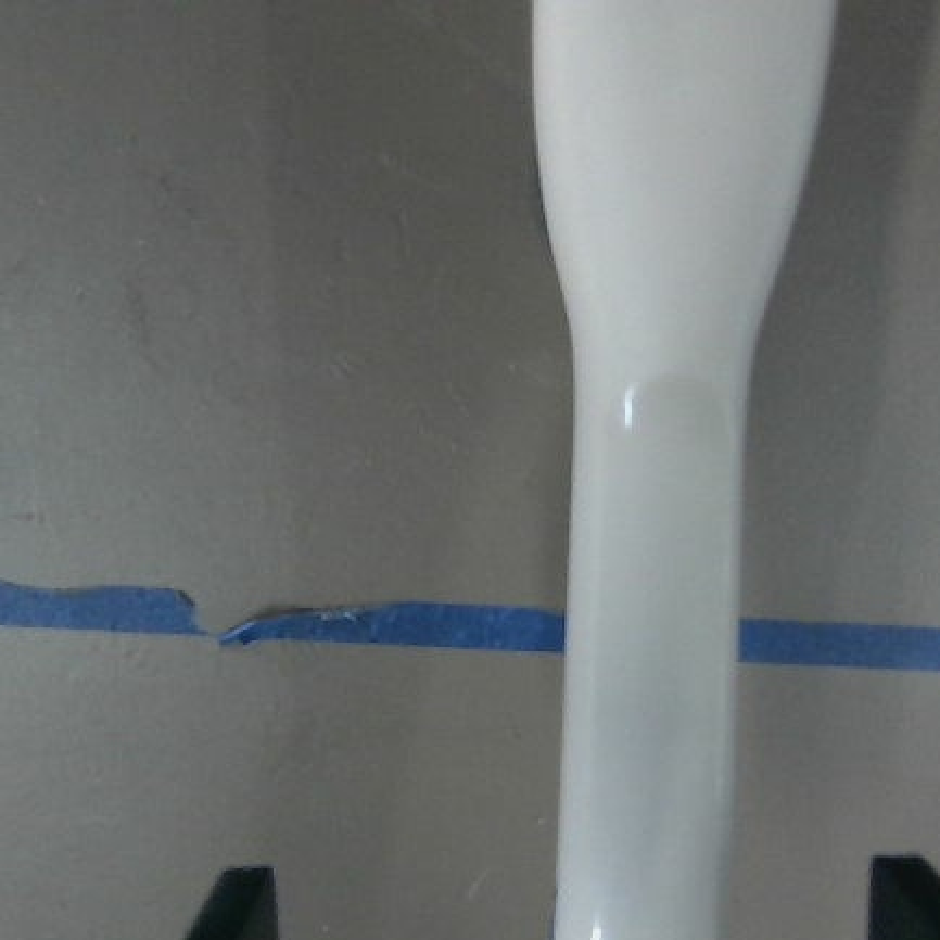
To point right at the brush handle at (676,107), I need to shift 1.1 centimeters to the right and 11.3 centimeters up.
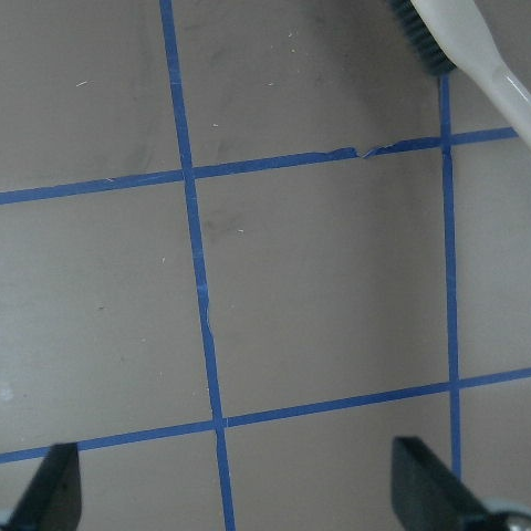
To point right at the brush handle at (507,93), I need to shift 23.1 centimeters to the right and 16.8 centimeters up.
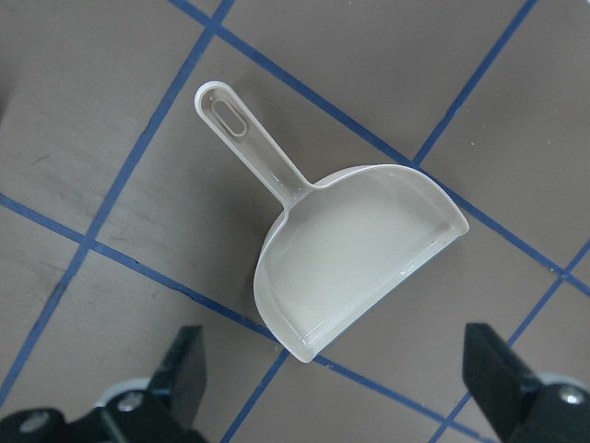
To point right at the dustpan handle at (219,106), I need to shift 9.3 centimeters to the left and 9.2 centimeters up.
